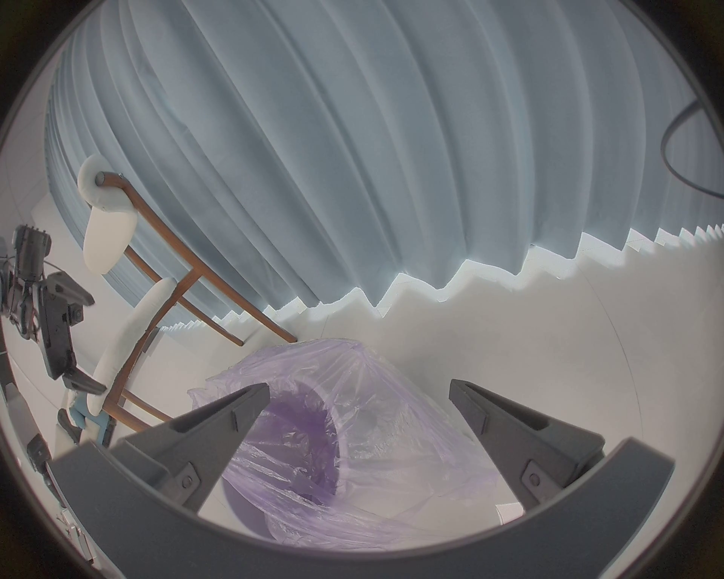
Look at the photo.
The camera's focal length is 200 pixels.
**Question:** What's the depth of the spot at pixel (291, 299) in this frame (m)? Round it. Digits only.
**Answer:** 0.77

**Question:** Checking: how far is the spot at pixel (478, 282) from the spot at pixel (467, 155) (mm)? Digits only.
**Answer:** 328

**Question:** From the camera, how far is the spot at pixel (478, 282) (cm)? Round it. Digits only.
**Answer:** 49

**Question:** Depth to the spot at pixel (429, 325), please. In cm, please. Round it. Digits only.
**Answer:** 48

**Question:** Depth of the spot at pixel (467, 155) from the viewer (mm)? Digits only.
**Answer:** 314

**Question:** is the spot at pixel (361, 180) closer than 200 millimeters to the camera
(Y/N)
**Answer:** N.

